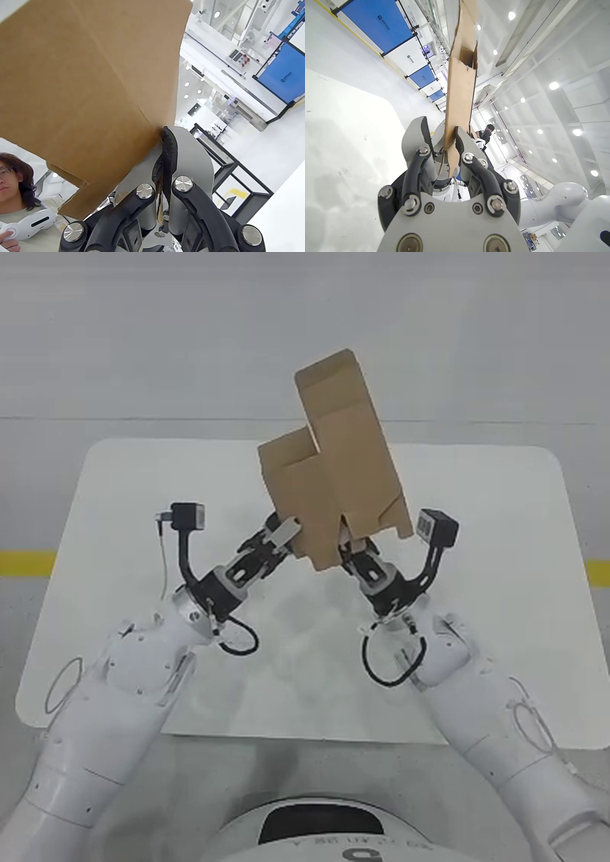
Query: The carton near column 67, row 53 is how far from the camera in inches?
Result: About 2.6 inches.
Query: is the spot at pixel column 272, row 104 further away than 84 inches from cam
Answer yes or no.
Result: Yes.
Query: Find the distance between the spot at pixel column 242, row 230 and the camera. Use inches.
Result: About 2.6 inches.
Query: Camera-to-spot at pixel column 129, row 133 range in inches?
Result: About 3.9 inches.
Query: Which object has the greater depth, the spot at pixel column 125, row 134 or the spot at pixel column 209, row 233?
Result: The spot at pixel column 125, row 134.
Query: what depth is the spot at pixel column 107, row 64 at
Use inches.
Result: About 3.1 inches.
